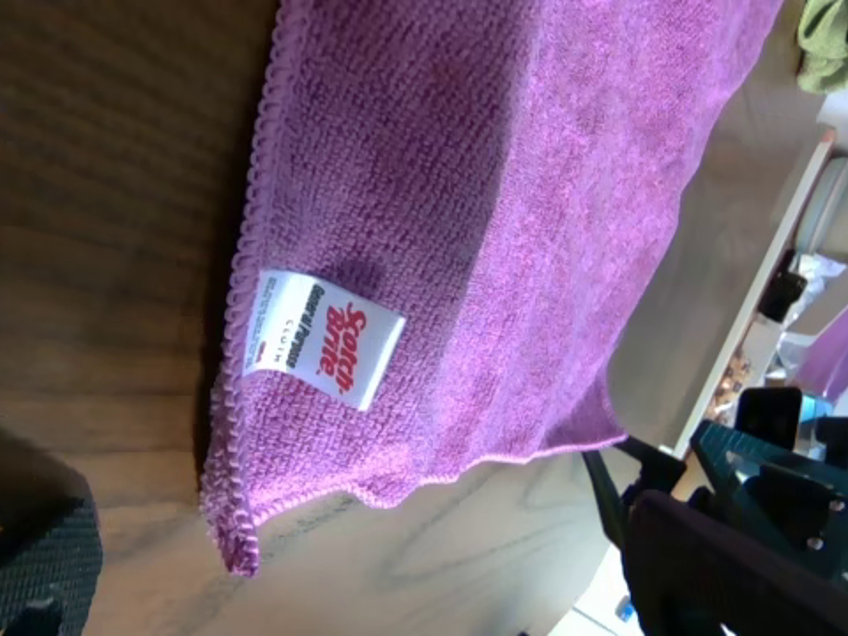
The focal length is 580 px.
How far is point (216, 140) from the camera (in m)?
0.089
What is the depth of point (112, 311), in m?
0.088
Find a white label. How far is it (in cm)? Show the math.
Position in the image: (324, 334)
Edges: (307, 380), (336, 287)
Size in the image = √((336 - 307)² + (380 - 287)²) = 97 px
Real size ≈ 1.9 cm
Depth = focal length × real size / size in the image = 580 × 1.9 / 97 = 11.4 cm
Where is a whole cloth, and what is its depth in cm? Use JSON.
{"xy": [481, 129], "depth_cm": 11.8}
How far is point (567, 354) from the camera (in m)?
0.250
